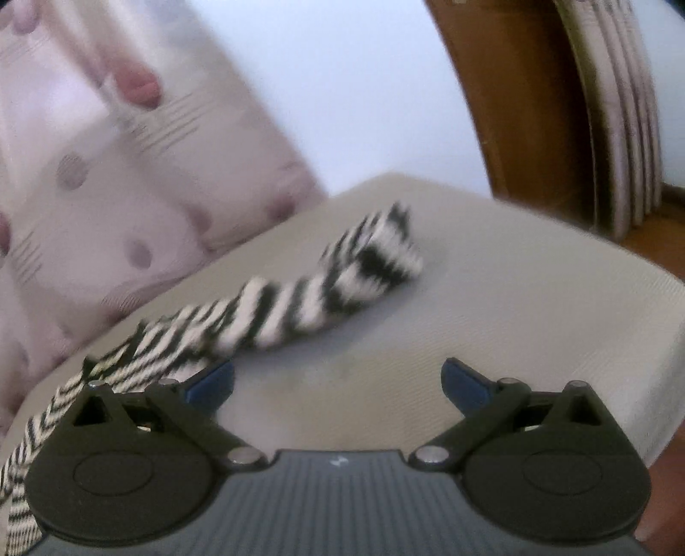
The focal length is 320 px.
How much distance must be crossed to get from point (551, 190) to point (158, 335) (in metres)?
1.06

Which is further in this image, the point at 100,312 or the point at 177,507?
the point at 100,312

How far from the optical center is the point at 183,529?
0.111 ft

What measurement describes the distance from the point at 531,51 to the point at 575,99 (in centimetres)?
22.7

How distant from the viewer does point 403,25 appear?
526 mm

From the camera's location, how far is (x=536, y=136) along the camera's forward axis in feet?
2.35

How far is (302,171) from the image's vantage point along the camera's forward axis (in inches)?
23.79

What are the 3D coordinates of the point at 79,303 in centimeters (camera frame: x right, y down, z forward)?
(-56.3, 4.5, 52.8)

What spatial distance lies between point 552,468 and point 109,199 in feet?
2.30

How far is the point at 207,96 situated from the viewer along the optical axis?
1.556 feet

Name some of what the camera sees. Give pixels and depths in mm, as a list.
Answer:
- cushion [535, 308]: 212 mm
- white wall [343, 86]: 559 mm

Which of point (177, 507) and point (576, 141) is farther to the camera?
point (576, 141)

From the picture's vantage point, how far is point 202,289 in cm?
53.0

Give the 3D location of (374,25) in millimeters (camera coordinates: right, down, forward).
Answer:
(77, -545, 514)

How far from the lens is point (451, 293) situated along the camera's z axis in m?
0.27

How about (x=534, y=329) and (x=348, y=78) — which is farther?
(x=348, y=78)

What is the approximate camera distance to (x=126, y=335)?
0.52 meters

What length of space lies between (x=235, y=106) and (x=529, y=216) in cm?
51.1
